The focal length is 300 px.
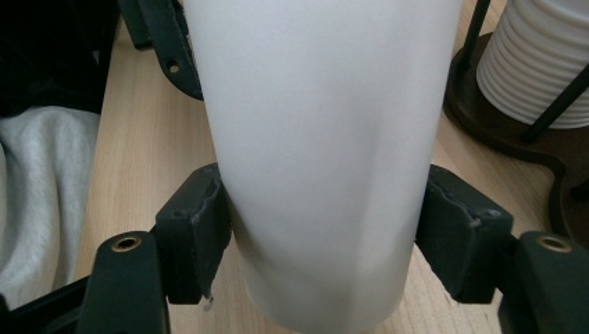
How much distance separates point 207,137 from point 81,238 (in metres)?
0.11

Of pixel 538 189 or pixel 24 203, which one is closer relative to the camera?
pixel 538 189

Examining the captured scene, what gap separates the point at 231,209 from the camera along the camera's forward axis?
0.275 feet

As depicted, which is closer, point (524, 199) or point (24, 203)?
point (524, 199)

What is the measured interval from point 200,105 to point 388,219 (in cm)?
20.7

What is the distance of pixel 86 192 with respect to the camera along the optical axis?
22.3cm

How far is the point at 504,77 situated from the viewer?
16.8 cm

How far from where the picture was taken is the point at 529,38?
0.476 feet

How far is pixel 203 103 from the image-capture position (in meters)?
0.24

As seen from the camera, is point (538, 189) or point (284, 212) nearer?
point (284, 212)

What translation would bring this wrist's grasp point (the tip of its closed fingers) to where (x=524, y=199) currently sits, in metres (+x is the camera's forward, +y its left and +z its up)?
(0.054, -0.119, -0.012)

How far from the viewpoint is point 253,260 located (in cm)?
8.6

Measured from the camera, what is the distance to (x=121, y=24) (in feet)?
1.05

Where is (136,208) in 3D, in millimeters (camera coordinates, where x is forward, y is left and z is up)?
(204, 107, -28)

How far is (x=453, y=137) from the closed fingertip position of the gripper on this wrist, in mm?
126

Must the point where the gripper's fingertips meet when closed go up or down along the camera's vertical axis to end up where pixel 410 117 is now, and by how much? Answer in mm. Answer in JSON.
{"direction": "up", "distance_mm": 16}

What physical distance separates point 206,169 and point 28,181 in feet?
0.63

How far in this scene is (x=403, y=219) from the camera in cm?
7.5

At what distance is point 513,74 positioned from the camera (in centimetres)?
16.2

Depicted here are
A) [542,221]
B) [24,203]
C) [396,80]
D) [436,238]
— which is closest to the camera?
[396,80]

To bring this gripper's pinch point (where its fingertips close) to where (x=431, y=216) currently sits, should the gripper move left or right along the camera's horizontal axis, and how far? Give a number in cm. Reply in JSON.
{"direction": "right", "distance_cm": 2.9}

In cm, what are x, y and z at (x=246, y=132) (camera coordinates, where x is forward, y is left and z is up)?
(6.4, 1.0, 0.7)

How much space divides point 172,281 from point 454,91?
199 millimetres

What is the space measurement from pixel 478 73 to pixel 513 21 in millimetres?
45

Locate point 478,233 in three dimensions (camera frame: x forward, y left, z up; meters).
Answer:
(0.066, -0.040, -0.015)

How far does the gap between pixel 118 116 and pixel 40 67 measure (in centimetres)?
9.0

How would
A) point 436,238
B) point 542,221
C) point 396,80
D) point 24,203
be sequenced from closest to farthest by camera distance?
point 396,80, point 436,238, point 542,221, point 24,203
